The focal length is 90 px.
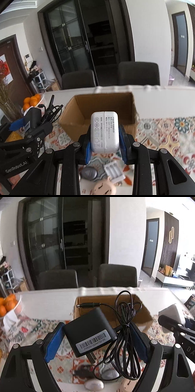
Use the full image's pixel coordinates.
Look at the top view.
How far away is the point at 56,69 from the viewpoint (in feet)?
5.841

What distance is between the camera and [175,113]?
333 millimetres

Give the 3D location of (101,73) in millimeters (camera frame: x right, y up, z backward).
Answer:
(115, 793, -2918)

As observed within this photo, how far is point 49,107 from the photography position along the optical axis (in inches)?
5.44

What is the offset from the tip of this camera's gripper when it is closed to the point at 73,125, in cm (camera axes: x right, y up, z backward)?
(-8.6, -3.6, -13.1)

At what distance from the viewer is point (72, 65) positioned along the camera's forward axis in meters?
1.746

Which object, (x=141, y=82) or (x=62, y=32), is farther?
(x=62, y=32)

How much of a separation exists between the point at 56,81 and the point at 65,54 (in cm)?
61.9

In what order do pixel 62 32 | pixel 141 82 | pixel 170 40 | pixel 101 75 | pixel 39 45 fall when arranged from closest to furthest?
pixel 141 82
pixel 170 40
pixel 62 32
pixel 39 45
pixel 101 75

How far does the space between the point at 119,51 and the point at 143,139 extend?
4.955 ft

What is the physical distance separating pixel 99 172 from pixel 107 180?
57 mm

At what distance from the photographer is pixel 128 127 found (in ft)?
0.670

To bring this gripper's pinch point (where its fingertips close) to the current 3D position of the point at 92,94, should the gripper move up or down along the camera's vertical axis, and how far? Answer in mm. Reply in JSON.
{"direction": "up", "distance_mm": 57}

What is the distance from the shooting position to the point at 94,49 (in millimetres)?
3117

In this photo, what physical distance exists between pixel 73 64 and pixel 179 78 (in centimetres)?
282.7

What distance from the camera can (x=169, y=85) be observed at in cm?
51.8

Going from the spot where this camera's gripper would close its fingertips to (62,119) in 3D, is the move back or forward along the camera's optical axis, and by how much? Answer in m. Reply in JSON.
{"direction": "forward", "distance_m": 0.163}

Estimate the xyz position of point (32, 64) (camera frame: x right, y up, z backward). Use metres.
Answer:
(-1.570, 0.795, -1.693)

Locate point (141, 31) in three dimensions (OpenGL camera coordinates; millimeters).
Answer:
(578, 948, -938)

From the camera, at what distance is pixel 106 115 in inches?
3.61

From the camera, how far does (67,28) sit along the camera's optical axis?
4.170 ft

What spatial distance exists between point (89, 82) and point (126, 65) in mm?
355

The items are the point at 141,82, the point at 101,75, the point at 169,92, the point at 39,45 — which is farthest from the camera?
the point at 101,75

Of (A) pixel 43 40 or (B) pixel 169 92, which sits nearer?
(B) pixel 169 92

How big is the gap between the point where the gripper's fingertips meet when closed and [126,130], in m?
0.111

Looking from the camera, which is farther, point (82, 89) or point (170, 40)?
point (170, 40)

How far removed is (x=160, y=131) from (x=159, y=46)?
1.301 metres
